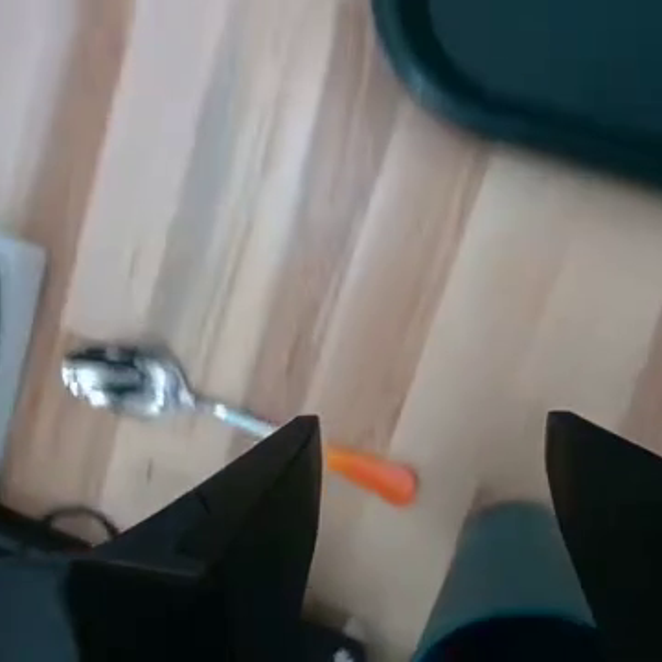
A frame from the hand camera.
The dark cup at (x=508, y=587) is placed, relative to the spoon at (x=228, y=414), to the right in this shot.
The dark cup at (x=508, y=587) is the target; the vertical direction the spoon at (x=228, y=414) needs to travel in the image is down.
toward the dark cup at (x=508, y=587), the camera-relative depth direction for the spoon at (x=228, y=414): closer
